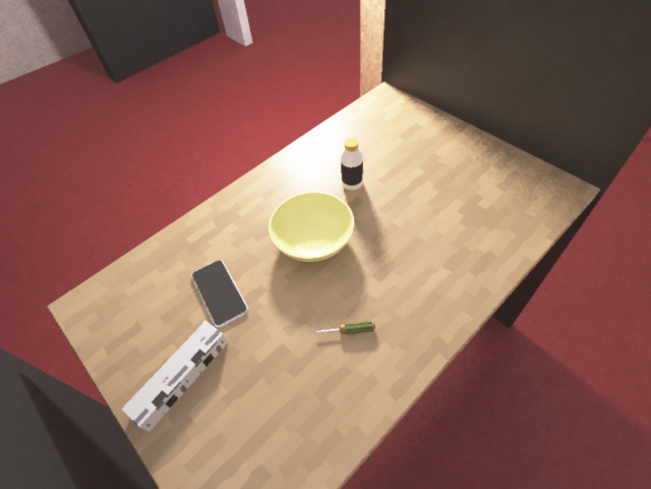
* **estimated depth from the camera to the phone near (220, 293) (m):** 0.812
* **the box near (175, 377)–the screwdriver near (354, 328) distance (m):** 0.314
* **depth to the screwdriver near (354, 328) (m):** 0.741
